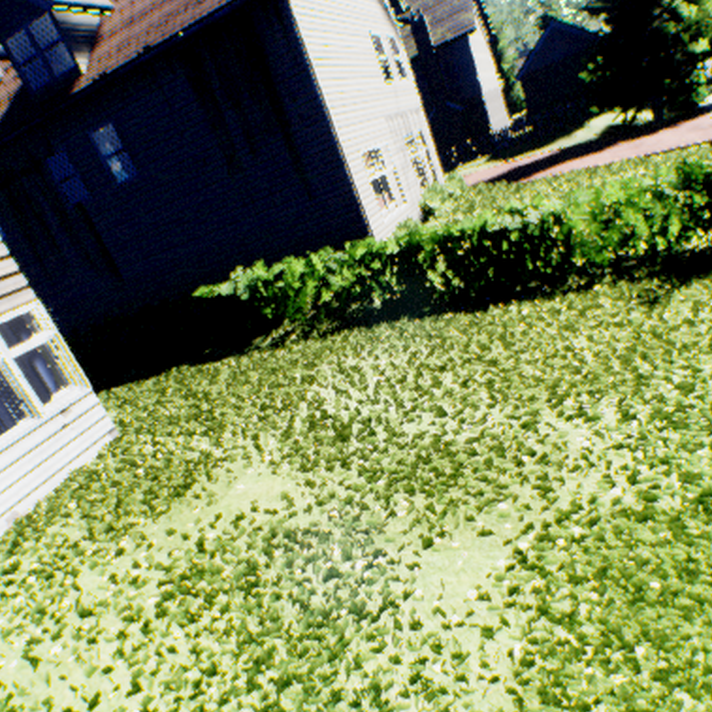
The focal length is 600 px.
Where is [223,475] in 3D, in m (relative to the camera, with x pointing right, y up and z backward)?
(-1.77, -1.65, -8.04)

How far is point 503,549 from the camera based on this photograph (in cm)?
516

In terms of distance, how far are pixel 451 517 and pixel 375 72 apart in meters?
18.0

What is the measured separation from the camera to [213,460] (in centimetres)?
856

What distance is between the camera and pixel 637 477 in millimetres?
5598

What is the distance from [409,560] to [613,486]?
2051 mm

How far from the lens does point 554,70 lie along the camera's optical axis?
3870cm

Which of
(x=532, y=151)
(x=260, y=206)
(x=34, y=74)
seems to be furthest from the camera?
(x=532, y=151)

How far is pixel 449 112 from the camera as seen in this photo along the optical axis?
4093cm

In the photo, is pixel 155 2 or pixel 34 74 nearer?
pixel 155 2

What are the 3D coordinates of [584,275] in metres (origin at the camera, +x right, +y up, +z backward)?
(4.40, 1.47, -11.62)

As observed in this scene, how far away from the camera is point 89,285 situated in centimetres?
2066

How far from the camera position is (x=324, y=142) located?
53.7ft

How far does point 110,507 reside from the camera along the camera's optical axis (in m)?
8.14

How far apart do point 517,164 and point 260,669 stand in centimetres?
3215

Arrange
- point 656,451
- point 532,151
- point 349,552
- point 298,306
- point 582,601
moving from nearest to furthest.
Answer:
point 582,601 < point 349,552 < point 656,451 < point 298,306 < point 532,151

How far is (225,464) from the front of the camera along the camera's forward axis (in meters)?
8.37

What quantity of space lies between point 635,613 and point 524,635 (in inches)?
32.0

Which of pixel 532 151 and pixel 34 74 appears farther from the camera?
pixel 532 151

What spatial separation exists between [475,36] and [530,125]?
7721mm

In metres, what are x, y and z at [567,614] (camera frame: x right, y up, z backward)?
(1.58, -1.93, -4.24)

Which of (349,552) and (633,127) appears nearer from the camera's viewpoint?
(349,552)

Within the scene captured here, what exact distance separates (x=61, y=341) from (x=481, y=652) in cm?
836
